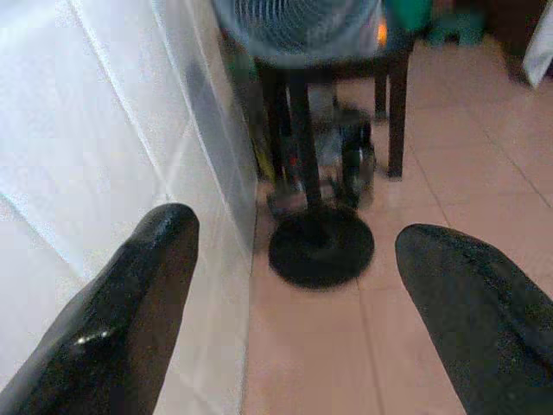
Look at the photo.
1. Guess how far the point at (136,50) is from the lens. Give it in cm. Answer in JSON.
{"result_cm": 42.7}
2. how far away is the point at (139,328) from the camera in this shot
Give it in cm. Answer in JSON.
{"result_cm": 6.3}
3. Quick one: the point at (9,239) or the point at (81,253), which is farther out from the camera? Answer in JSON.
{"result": "point at (81,253)"}
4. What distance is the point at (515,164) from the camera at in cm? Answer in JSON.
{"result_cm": 103.1}
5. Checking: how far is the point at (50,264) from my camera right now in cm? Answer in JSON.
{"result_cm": 26.2}
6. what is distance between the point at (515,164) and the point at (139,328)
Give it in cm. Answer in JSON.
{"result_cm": 121.5}
